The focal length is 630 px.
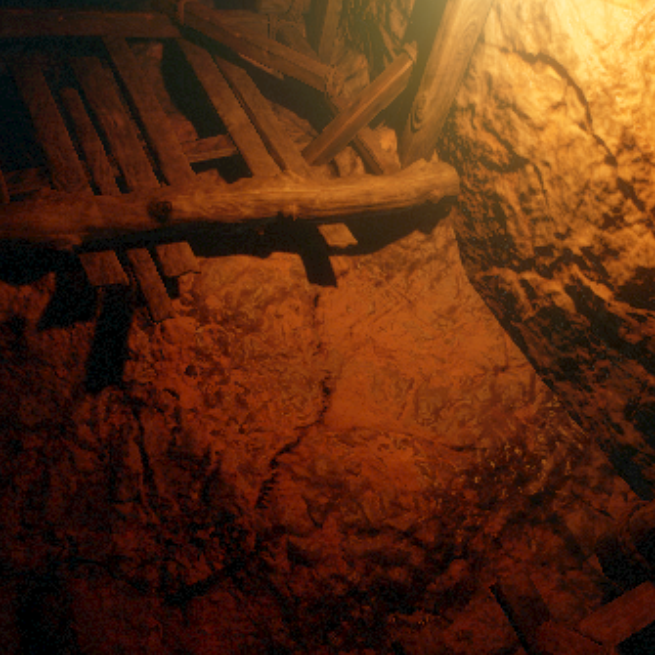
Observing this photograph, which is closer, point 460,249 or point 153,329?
point 153,329

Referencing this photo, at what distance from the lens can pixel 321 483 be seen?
3985mm

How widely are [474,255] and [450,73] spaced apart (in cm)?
149

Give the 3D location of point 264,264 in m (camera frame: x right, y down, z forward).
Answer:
(-0.48, -0.46, 5.10)

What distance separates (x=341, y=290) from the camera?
5.43 m

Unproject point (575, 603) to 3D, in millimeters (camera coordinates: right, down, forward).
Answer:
(1657, 1843, 3866)

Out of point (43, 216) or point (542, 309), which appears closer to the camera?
point (43, 216)

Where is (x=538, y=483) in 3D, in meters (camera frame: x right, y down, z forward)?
(1.58, 1.18, 4.46)

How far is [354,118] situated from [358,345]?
201 cm

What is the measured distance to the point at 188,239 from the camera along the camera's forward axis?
5058 mm

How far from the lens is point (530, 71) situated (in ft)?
15.5

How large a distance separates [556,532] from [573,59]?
10.7 ft

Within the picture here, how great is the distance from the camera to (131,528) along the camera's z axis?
3763mm

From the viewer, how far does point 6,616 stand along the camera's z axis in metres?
3.16

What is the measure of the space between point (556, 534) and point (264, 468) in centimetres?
212

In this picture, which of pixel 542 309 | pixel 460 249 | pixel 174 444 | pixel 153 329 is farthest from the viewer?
pixel 460 249

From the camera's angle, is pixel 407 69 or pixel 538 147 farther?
pixel 407 69

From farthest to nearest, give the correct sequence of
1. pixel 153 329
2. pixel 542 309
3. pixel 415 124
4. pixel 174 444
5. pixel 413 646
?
pixel 415 124 → pixel 542 309 → pixel 153 329 → pixel 174 444 → pixel 413 646

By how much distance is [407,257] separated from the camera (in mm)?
5775

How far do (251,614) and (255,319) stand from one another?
2207 mm

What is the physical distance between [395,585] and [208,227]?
2.81m

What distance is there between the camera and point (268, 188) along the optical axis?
15.9ft

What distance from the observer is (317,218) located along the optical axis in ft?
16.6
